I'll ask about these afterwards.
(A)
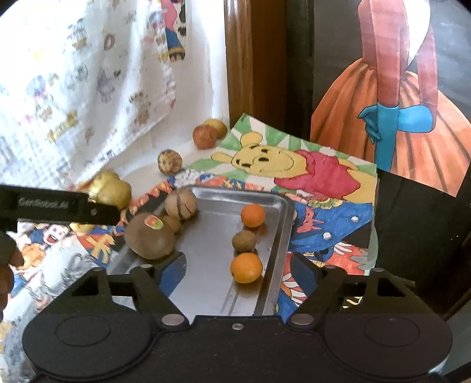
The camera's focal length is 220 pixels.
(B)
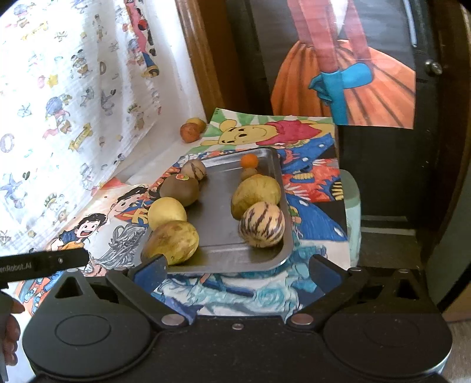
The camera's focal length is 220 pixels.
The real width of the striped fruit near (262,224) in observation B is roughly 4.8 cm.
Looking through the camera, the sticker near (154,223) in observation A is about 24.6 cm away.
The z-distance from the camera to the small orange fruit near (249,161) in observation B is 39.1 cm.
